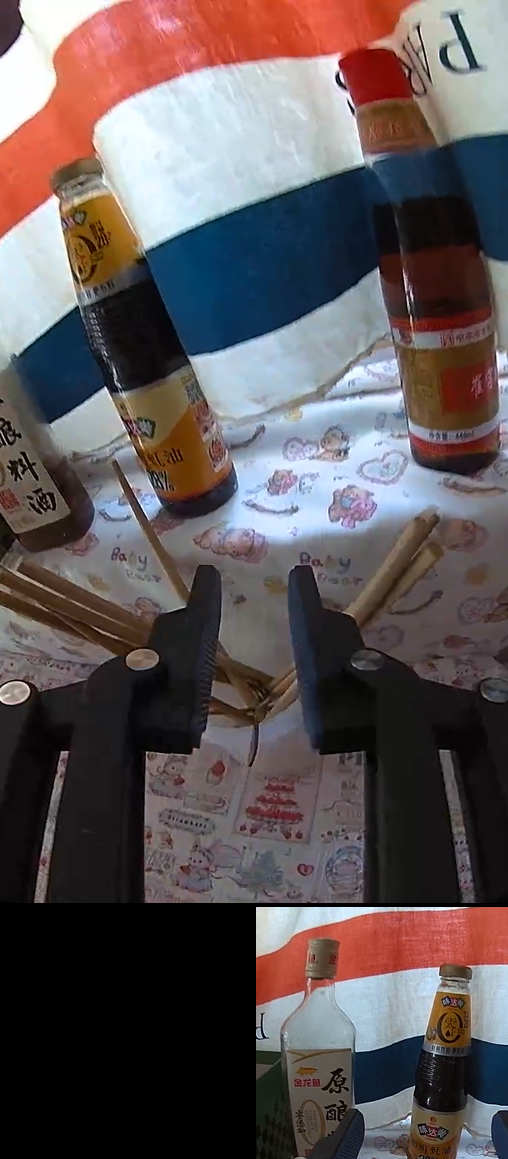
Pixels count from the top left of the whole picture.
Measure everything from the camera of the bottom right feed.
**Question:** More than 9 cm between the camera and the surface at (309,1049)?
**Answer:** Yes

